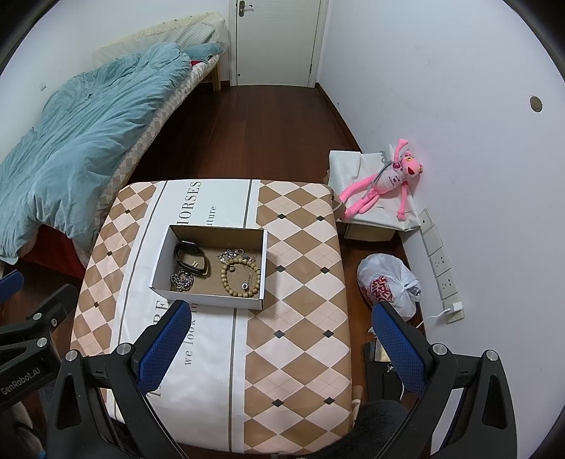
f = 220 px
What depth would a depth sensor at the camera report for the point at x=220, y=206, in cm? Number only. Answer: 46.5
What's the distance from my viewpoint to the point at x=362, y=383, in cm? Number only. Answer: 64.3
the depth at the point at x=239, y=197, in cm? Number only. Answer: 47.9
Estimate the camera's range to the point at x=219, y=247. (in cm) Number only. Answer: 40.8
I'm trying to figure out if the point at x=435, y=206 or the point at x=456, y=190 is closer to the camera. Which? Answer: point at x=456, y=190
